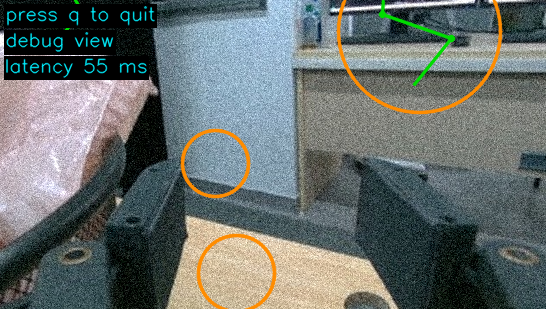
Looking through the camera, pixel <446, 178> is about 2.01 meters away.
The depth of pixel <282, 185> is 1.77 meters.
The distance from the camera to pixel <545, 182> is 1.93 meters.
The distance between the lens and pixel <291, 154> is 1.68 meters.
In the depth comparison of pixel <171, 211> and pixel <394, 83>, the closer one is pixel <171, 211>.
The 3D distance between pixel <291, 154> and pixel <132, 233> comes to 1.62 meters.
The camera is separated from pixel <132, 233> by 0.07 meters.
